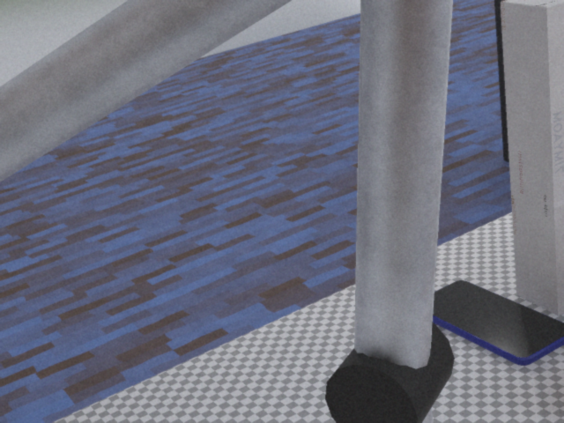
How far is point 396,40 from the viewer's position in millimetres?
470

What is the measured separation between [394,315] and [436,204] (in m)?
0.075

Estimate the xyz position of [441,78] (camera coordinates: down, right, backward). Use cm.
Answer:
(-7.2, 8.7, -48.8)

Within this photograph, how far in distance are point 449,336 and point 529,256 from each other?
10.7 centimetres

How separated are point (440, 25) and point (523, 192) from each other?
0.386m

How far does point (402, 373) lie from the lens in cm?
55.6

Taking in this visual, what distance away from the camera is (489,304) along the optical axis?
0.855 meters

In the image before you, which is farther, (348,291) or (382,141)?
(348,291)

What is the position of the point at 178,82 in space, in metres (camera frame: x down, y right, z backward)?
(-0.729, -0.585, -5.044)

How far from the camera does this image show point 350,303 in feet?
3.001

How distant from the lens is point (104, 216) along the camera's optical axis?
3.254 meters

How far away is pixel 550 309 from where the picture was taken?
2.753ft

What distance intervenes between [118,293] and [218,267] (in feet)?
1.004

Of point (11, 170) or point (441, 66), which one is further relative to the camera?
point (11, 170)

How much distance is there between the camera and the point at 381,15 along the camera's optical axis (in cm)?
46.9

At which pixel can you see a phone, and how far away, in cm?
(496, 322), 82.2 cm

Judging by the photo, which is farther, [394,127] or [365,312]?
[365,312]

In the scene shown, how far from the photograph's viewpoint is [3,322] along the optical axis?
2.577 metres
